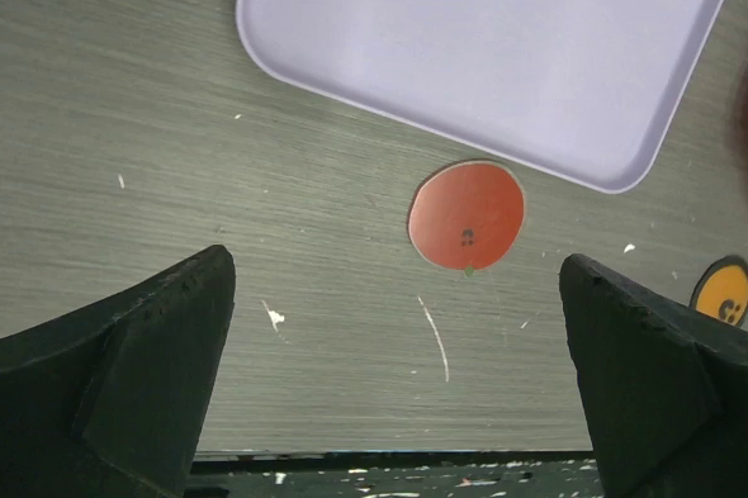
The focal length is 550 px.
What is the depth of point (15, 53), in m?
0.26
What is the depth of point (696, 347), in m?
0.08
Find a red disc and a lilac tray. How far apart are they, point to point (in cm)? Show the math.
Red disc: pixel (468, 207), depth ≈ 37.0 cm
Lilac tray: pixel (495, 13), depth ≈ 33.5 cm
Offset across the image ≈ 12.0 cm
Depth offset = 37.0 - 33.5 = 3.5 cm
Straight-line distance = √(offset across the image² + depth offset²) = √(12.0² + 3.5²) = 12.5 cm
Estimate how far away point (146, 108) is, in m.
0.28
